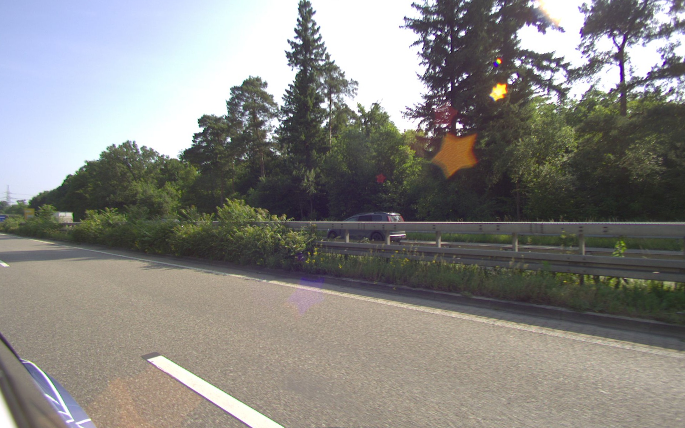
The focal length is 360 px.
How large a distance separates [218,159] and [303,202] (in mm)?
15091

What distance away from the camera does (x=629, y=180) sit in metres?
25.4

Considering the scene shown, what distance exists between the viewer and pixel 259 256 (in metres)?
10.4

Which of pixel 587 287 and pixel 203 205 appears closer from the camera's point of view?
pixel 587 287

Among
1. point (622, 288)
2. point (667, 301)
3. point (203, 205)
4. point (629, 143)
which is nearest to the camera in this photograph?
point (667, 301)

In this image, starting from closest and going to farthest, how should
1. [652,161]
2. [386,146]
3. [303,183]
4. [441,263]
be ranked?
1. [441,263]
2. [652,161]
3. [386,146]
4. [303,183]

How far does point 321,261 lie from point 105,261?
31.3 ft

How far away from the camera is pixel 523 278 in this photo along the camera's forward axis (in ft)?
20.0

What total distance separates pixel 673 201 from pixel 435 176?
1721 cm

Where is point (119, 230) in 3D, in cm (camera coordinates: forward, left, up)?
(1878, 1150, -93)

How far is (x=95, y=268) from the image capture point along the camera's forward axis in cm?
1117

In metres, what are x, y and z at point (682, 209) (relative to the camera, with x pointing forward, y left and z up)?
(23.69, -22.96, 0.22)

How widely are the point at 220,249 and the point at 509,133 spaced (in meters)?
25.2

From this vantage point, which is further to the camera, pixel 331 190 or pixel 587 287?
pixel 331 190

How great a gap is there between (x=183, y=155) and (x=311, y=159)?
3335 centimetres

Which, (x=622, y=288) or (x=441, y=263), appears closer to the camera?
(x=622, y=288)

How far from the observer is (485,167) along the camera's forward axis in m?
35.3

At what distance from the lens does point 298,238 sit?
9717 millimetres

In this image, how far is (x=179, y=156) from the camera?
2716 inches

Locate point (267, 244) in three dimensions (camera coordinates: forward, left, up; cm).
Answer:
(1028, 201, -89)

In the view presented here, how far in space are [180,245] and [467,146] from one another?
83.5ft

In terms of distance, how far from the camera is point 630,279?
5848 millimetres

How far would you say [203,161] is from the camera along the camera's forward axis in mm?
70420
